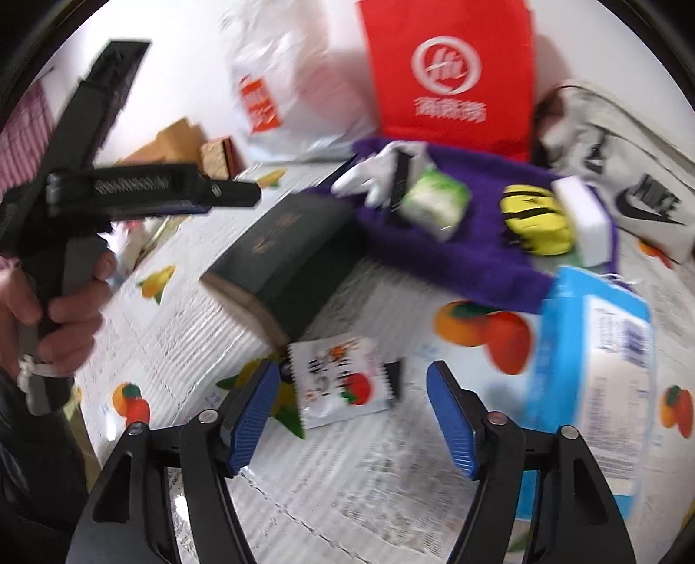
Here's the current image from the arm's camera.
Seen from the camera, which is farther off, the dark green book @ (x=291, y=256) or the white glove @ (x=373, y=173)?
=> The white glove is farther.
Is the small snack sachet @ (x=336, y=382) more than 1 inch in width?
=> yes
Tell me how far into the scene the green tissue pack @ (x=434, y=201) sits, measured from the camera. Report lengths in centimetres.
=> 23 centimetres, roughly.
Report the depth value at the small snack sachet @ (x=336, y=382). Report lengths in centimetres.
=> It's 18 centimetres away.
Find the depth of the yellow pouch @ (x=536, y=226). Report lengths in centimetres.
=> 19 centimetres from the camera.
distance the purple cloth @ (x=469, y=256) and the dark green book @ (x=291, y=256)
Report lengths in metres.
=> Looks like 0.13 metres.
